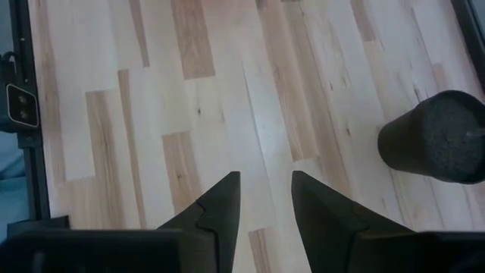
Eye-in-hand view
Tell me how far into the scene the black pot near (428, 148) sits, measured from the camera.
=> 12.1 inches.
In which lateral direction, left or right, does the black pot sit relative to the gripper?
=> Right.
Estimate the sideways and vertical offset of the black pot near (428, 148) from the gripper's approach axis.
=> Right 8.7 inches, down 2.5 inches.
